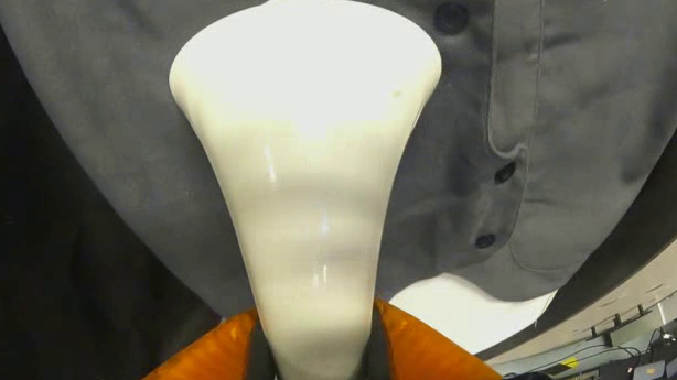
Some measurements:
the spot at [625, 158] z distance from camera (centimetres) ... 22.2
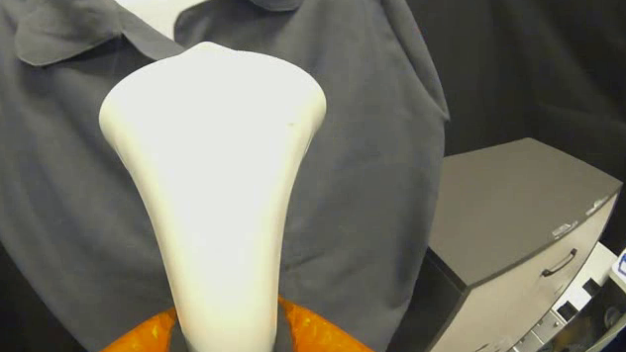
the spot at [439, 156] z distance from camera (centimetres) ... 33.8
